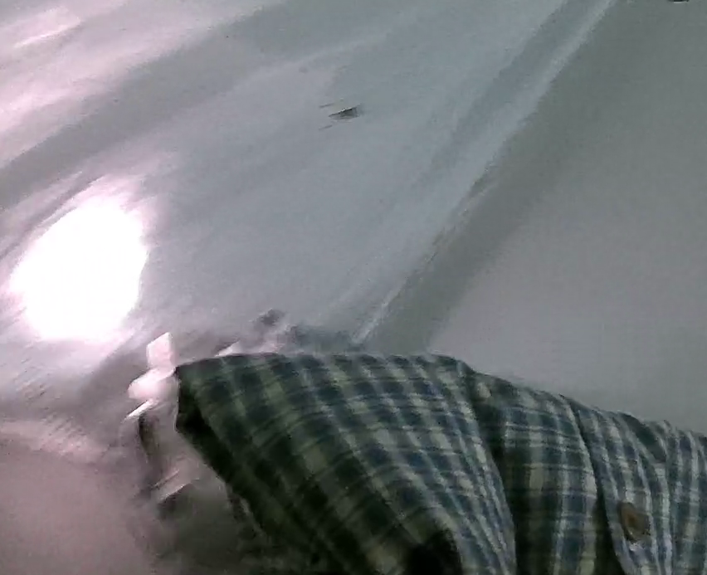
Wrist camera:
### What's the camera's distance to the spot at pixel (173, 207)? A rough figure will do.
About 25 in.

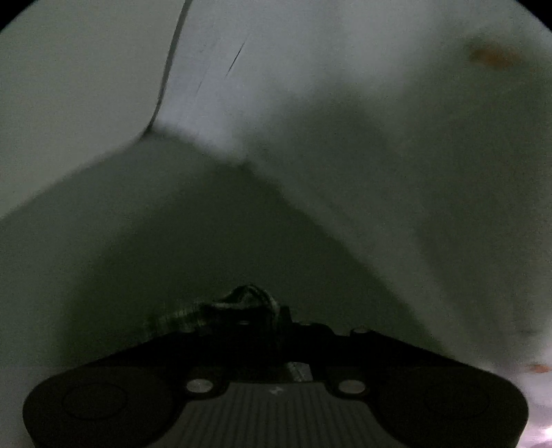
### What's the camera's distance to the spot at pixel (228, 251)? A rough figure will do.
About 10 in.

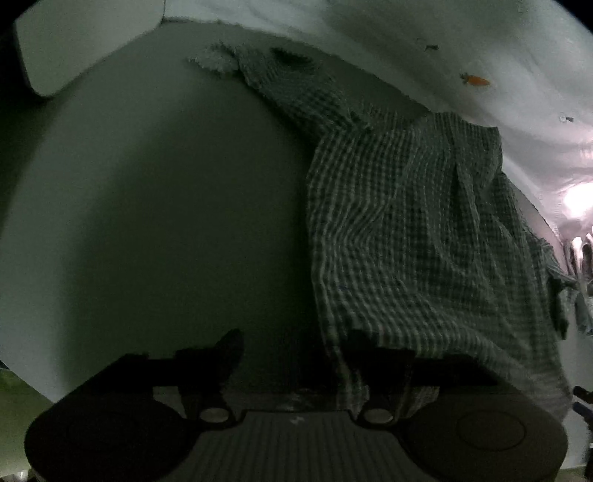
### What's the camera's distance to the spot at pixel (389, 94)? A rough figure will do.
About 20 in.

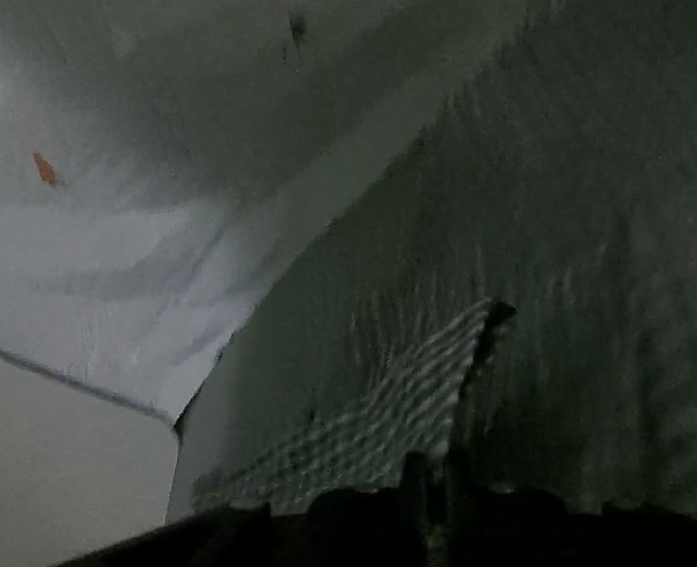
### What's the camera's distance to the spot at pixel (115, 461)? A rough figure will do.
About 29 in.

